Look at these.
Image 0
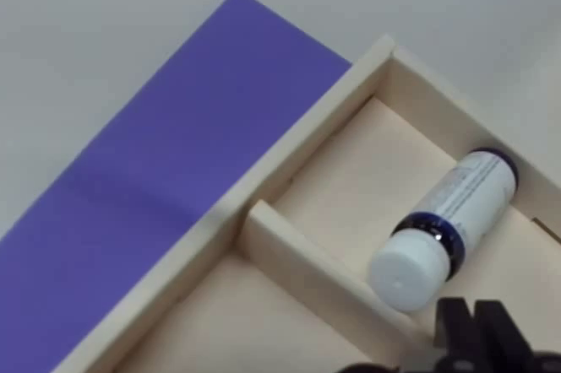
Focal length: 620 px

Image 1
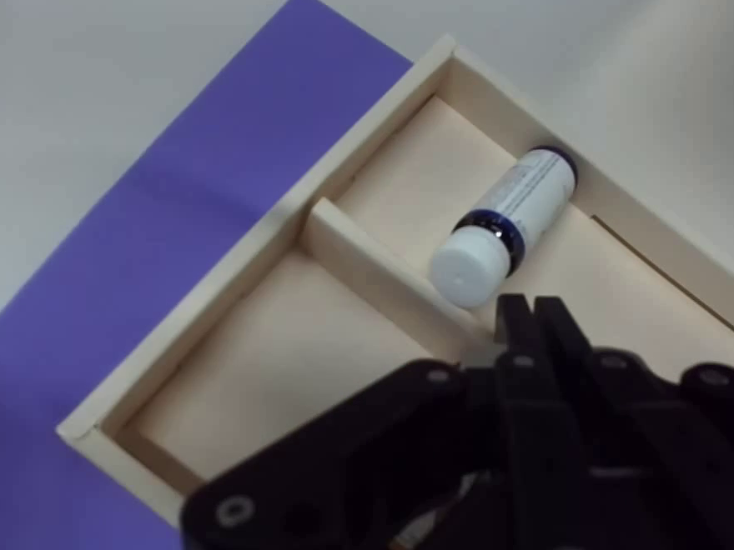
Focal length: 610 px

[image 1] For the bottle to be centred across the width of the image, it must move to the left.
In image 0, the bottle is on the right.
